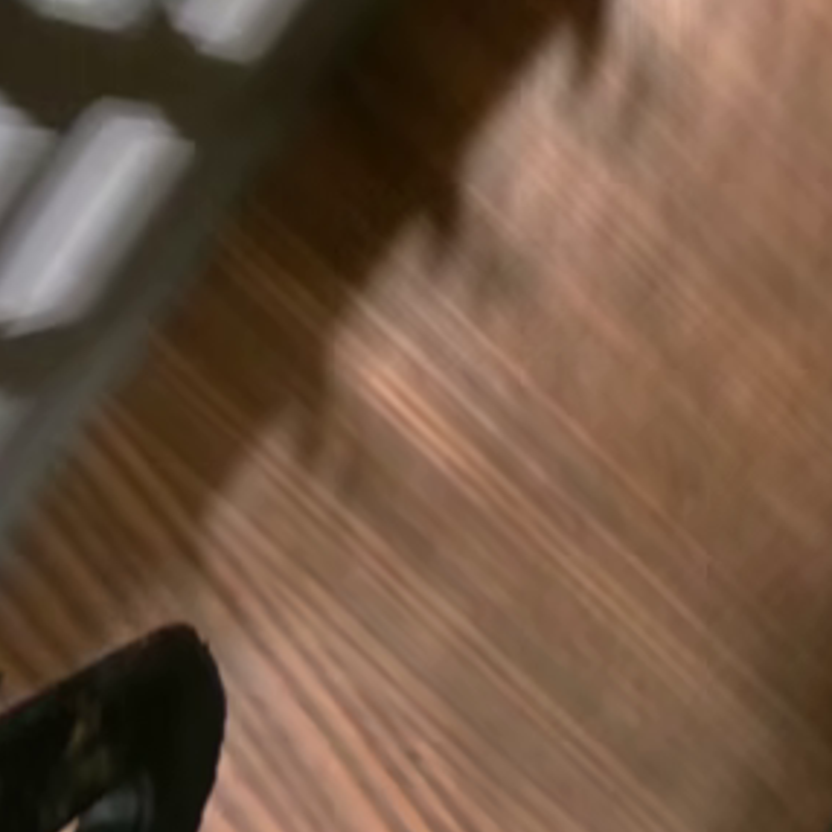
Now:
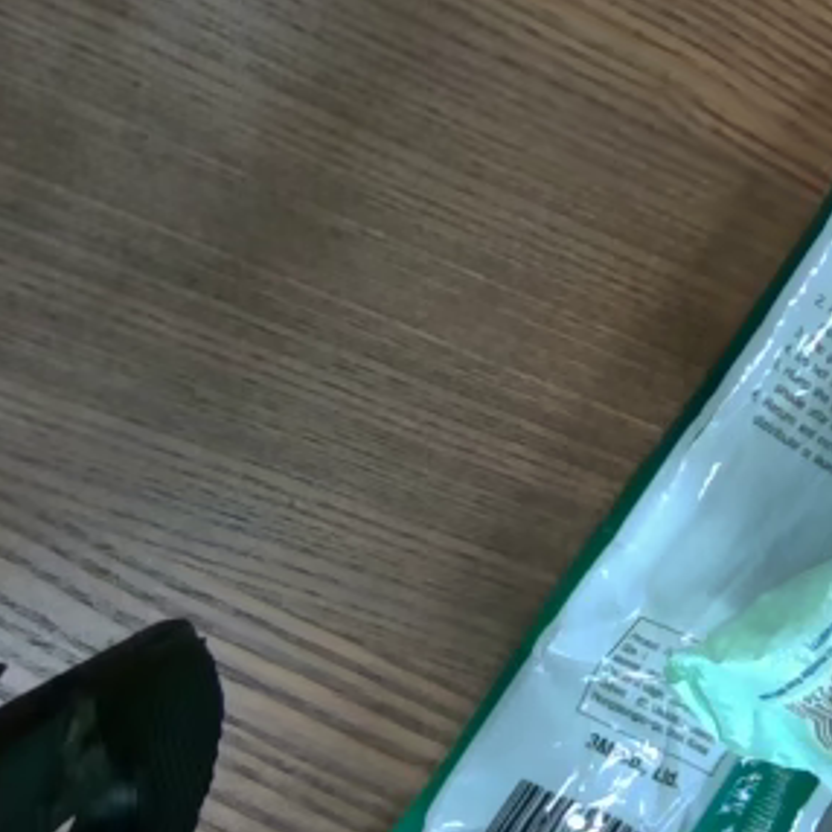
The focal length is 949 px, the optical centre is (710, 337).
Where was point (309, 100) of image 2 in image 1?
[824, 377]
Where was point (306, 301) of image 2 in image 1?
[726, 590]
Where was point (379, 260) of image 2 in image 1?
[823, 579]
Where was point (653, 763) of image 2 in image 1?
out of view
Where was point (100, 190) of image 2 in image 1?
[562, 389]
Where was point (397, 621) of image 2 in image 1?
out of view
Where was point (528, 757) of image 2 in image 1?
out of view
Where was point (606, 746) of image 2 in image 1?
out of view
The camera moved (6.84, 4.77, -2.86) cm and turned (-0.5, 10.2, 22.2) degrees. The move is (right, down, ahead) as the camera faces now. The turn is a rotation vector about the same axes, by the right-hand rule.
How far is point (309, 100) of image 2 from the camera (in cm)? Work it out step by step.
In image 1: (824, 377)
Lens distortion: small
With the camera's turn undone = (824, 377) rotated by (0.5, -10.2, -22.2) degrees = (664, 355)
Disparity in x = 664 - 309 = 355 px
Pixels from centre = 664 - 710 = -46 px
Depth = (focal length · move right - pixels from centre · move ahead) / disparity = (949 · 6.84 - (-46) · (-2.86)) / 355 = (6491.16 - 131.56) / 355 = 6359.6 / 355 = 17.9 cm
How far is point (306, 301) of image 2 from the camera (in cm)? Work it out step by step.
In image 1: (726, 590)
Lens distortion: small
With the camera's turn undone = (726, 590) rotated by (0.5, -10.2, -22.2) degrees = (654, 590)
Disparity in x = 654 - 306 = 348 px
Pixels from centre = 654 - 710 = -56 px
Depth = (focal length · move right - pixels from centre · move ahead) / disparity = (949 · 6.84 - (-56) · (-2.86)) / 348 = (6491.16 - 160.16) / 348 = 6331 / 348 = 18.2 cm
